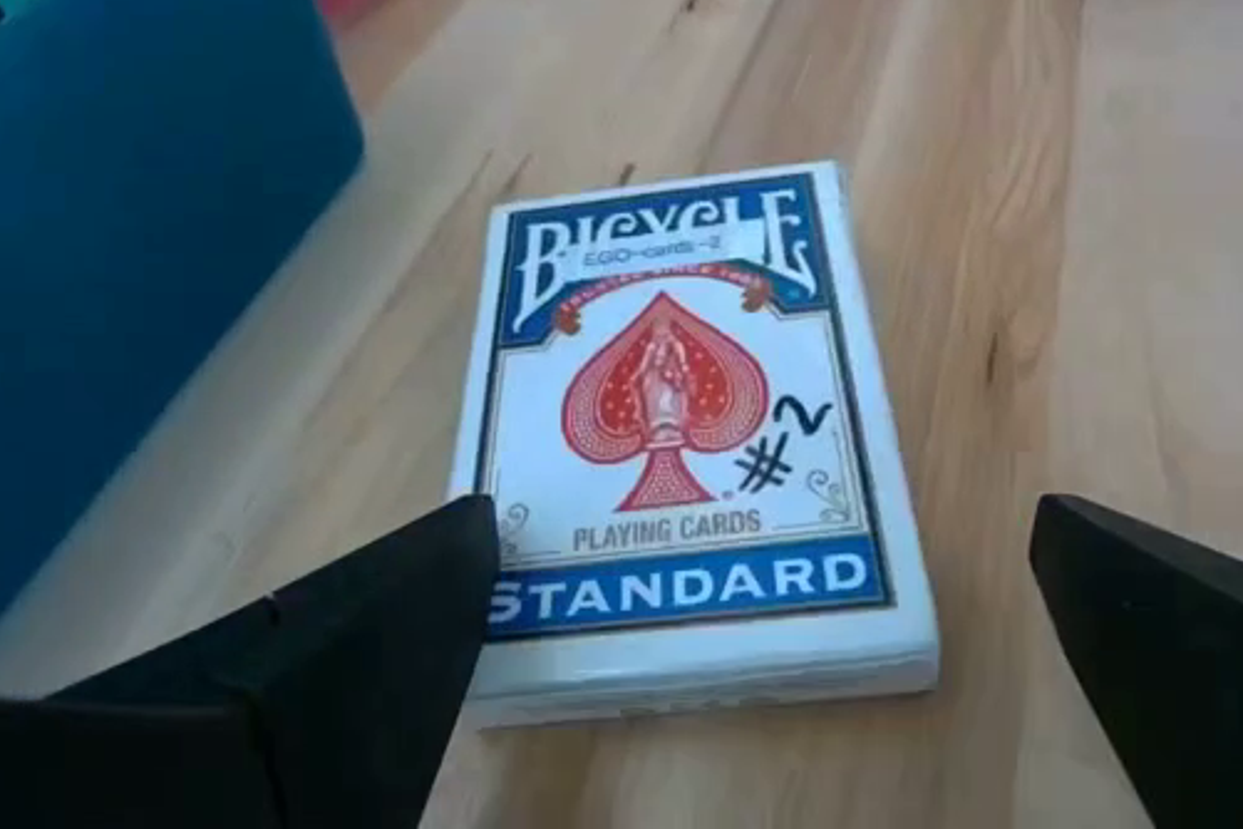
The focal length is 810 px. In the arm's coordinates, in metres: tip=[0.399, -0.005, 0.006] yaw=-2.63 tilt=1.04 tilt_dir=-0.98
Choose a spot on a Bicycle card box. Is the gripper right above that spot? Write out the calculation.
Bicycle card box: pixel (681, 433)
Where the gripper would land: (779, 530)
Offset right in the image ≈ -0.013 m
Offset up in the image ≈ 0.014 m
Image right, in the arm's axes = (cos(yaw), sin(yaw)) = (cos(-2.63), sin(-2.63)) = (-0.872, -0.490)
Image up, in the arm's axes = (-sin(yaw), cos(yaw)) = (0.490, -0.872)
Move = offset right × image right + offset up × image up = -0.013 × (-0.872, -0.490) + 0.014 × (0.490, -0.872) = (0.018, -0.006) m
Goal = tip + move = (0.399, -0.005) + (0.018, -0.006) = (0.417, -0.011) m
Length of the move = √(0.018² + (-0.006)²) = 0.019 m
Lined up (within 0.02 m)? 0.019 < 0.02, so yes
